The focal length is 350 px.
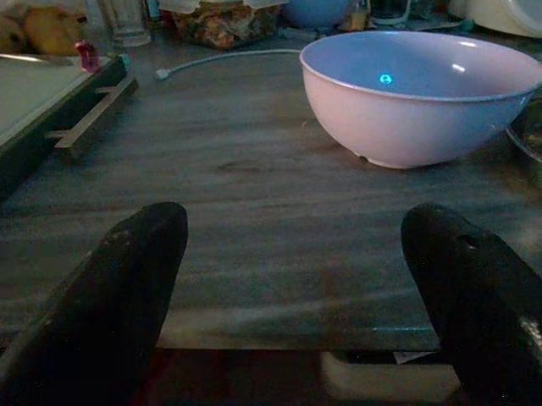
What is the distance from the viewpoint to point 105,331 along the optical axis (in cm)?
5.8

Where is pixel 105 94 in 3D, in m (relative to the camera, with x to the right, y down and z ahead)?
(-0.153, -0.100, 0.308)

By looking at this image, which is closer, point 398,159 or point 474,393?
point 474,393

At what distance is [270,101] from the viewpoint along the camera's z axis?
1.007 feet

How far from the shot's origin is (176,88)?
333mm

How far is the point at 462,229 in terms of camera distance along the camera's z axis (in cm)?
7.8

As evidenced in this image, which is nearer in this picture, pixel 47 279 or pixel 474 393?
pixel 474 393

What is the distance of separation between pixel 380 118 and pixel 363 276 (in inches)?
3.45

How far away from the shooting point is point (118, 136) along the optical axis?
9.94 inches

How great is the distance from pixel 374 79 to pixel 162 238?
0.238 meters

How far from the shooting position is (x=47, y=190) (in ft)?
0.664

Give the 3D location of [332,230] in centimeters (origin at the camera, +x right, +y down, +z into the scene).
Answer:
(3.0, 1.3, 17.3)

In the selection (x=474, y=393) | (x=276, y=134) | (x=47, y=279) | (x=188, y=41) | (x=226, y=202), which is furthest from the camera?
(x=188, y=41)

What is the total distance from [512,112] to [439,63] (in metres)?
0.094

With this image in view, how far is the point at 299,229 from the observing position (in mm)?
174

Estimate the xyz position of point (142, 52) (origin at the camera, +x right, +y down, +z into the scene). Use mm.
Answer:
(-169, -197, 439)

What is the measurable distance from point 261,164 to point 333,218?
6.5 centimetres

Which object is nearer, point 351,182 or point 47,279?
point 47,279

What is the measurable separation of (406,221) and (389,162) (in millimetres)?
123

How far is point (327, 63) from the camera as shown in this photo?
0.246m

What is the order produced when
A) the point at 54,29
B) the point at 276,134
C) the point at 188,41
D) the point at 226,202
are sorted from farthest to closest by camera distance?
the point at 188,41 > the point at 54,29 > the point at 276,134 > the point at 226,202

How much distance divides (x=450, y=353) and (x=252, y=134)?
20.8 centimetres

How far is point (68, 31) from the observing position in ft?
1.300
